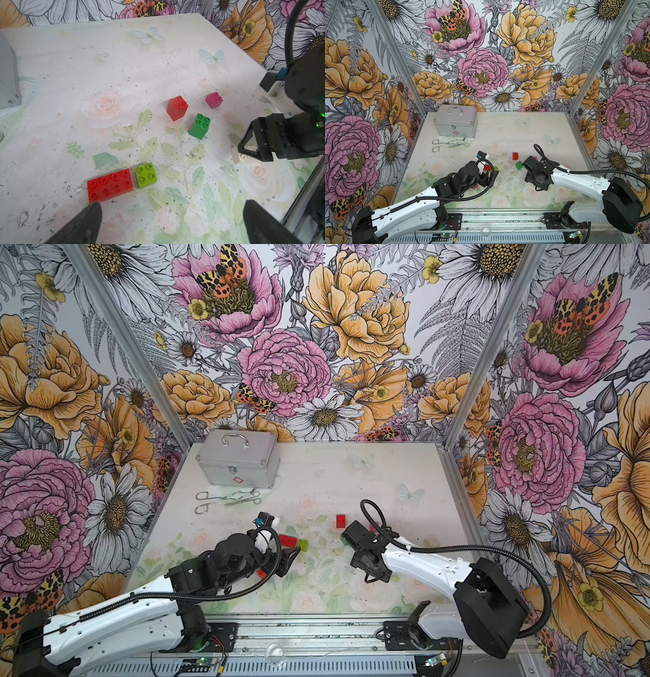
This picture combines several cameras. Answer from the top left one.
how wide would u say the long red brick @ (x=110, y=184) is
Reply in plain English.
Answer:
Close to 3.4 cm.
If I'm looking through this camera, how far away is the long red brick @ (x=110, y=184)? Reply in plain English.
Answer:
22.6 cm from the camera.
